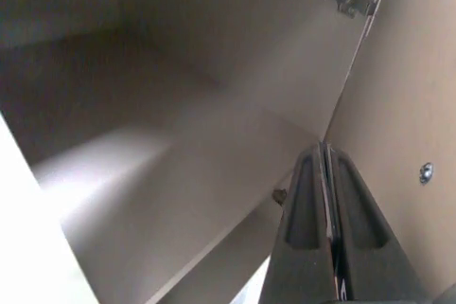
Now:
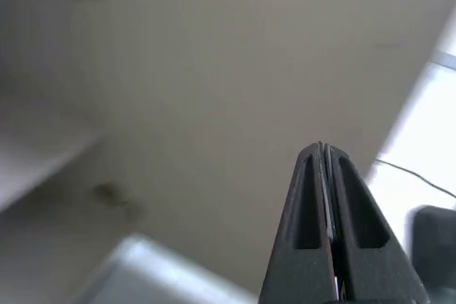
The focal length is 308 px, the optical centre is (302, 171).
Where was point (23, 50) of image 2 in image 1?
[260, 71]
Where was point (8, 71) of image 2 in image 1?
[235, 86]
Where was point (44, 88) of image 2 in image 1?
[263, 104]
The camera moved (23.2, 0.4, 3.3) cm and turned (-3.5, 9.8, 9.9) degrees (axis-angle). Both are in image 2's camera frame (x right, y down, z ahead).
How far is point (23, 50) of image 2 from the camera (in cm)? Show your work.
Match in image 1: (260, 71)
Lens distortion: too large to triangulate
Estimated depth ≈ 45.0 cm
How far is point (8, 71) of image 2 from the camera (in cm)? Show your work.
Match in image 1: (235, 86)
Lens distortion: too large to triangulate
Estimated depth ≈ 48.4 cm
